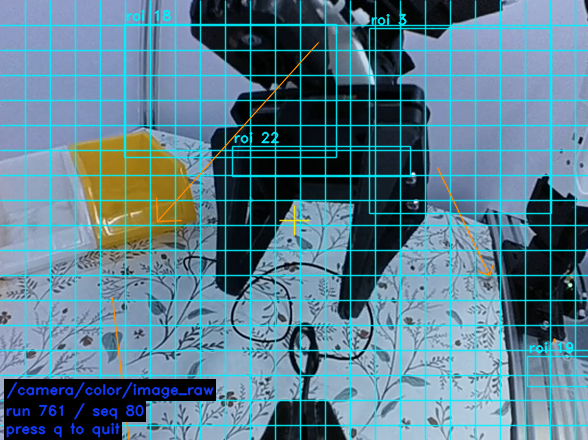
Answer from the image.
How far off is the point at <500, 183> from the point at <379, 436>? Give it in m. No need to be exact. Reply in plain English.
Estimated: 0.52 metres.
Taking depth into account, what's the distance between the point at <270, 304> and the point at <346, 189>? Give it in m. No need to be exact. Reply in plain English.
Approximately 0.19 metres.
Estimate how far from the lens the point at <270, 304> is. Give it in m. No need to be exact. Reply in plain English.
About 0.36 metres from the camera.
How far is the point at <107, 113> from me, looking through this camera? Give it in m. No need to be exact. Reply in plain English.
Maybe 0.66 metres.
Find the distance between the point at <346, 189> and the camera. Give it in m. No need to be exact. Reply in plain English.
Its depth is about 0.20 metres.
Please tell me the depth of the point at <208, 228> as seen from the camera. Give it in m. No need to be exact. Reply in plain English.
That's 0.45 metres.
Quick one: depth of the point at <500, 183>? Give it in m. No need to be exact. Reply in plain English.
The point at <500, 183> sits about 0.59 metres away.
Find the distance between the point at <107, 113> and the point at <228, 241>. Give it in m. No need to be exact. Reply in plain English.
It comes to 0.64 metres.
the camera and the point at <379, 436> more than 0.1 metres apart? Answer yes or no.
Yes.
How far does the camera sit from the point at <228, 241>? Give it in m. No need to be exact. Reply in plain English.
Roughly 0.16 metres from the viewpoint.
